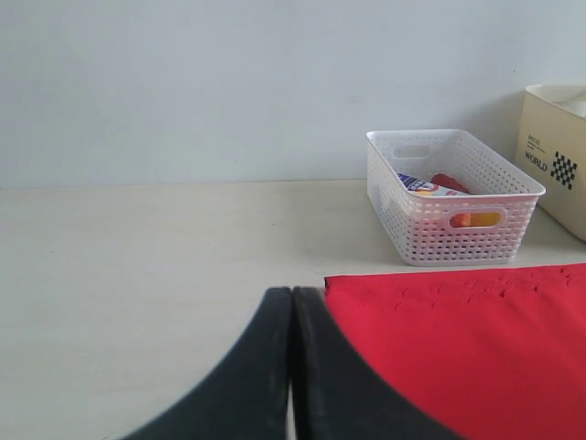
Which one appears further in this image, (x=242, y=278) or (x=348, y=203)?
(x=348, y=203)

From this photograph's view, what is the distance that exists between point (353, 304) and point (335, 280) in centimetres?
3.7

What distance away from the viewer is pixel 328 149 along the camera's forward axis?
666 millimetres

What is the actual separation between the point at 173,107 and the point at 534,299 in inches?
19.13

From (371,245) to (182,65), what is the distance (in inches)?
13.16

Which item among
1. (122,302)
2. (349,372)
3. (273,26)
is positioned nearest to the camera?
(349,372)

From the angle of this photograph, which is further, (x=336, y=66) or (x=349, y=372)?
(x=336, y=66)

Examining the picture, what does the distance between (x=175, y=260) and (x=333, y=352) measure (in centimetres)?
43.3

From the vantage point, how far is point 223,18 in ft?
1.865

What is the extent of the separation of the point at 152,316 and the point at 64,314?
0.080 metres

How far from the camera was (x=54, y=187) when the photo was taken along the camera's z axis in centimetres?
66.0

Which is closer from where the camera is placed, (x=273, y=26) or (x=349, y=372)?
(x=349, y=372)

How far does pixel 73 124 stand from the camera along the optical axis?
2.033ft

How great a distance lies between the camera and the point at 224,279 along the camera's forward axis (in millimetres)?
464

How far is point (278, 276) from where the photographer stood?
18.46 inches

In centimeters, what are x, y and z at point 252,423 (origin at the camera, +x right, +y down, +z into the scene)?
(-0.5, 3.0, 6.1)

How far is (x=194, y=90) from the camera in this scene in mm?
608

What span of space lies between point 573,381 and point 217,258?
34.0cm

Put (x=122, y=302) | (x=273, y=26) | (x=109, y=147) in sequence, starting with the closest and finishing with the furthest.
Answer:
(x=122, y=302) → (x=273, y=26) → (x=109, y=147)

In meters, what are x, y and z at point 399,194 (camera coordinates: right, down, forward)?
(0.116, -0.005, 0.483)

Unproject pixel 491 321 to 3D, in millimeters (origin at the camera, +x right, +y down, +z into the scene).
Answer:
(178, 108, 405)

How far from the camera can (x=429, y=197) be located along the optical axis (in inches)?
17.37

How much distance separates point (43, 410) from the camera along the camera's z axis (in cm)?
32.6
